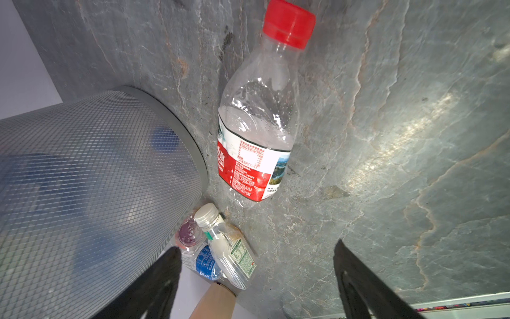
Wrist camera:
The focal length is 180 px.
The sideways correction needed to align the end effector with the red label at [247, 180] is 0.8 centimetres to the left.
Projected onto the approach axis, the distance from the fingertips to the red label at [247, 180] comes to 8.0 centimetres.
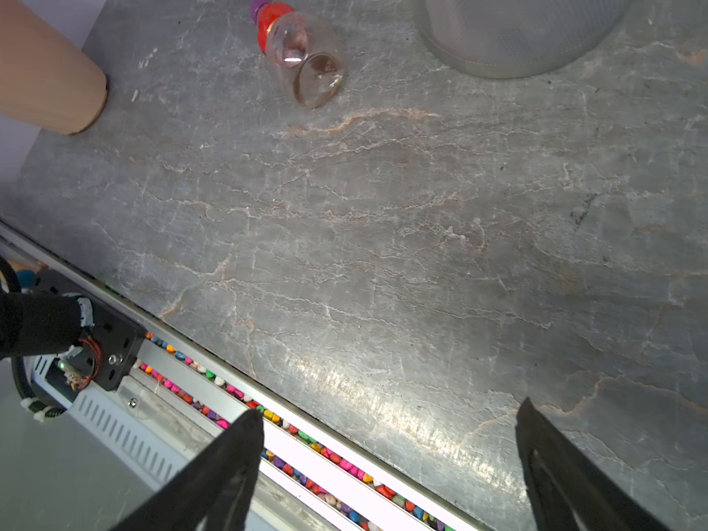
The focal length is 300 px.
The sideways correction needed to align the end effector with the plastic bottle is 9.4 centimetres to the left.
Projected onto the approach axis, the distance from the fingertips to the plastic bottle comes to 31.9 centimetres.
